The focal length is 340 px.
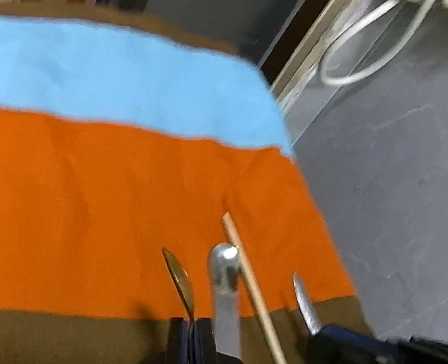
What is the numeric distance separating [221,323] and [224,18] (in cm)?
108.1

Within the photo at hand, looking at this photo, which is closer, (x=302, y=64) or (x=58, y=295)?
(x=58, y=295)

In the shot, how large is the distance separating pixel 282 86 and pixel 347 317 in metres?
0.755

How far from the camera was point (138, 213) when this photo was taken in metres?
0.206

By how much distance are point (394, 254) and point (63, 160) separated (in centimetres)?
70.9

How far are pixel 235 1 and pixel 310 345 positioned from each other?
3.566 ft

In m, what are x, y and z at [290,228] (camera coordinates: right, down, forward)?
(0.056, 0.038, 0.276)

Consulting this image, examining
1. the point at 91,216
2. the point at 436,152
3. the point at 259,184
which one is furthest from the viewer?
the point at 436,152

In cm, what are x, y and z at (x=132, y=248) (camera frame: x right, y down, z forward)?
(-5.2, 3.8, 18.7)

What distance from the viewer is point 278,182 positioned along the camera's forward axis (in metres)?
0.307

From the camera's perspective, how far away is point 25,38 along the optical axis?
0.852ft

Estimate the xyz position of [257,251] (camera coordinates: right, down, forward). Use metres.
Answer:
(0.025, 0.049, 0.239)

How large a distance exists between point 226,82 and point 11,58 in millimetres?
220

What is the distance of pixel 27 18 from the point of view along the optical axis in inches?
11.20

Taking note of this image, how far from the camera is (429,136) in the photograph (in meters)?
0.646

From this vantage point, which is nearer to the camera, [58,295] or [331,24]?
[58,295]

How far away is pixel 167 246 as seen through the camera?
0.661 ft

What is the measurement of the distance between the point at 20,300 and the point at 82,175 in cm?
9.2

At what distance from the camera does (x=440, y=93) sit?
0.622 m

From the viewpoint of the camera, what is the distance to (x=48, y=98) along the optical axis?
9.11 inches

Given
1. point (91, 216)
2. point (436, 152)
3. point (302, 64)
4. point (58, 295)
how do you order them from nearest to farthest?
point (58, 295) < point (91, 216) < point (436, 152) < point (302, 64)

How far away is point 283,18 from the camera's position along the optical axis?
3.717ft

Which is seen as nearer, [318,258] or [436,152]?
[318,258]
